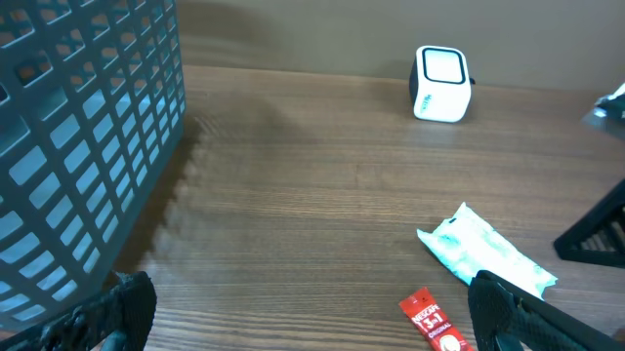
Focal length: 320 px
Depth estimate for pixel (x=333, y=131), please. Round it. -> 0.52 m.
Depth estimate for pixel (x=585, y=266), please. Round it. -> 0.36 m.
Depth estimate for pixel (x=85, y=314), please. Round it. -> 0.07 m.
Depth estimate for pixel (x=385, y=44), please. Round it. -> 0.62 m.
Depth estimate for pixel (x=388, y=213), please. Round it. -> 0.40 m.
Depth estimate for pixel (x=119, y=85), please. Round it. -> 0.28 m.
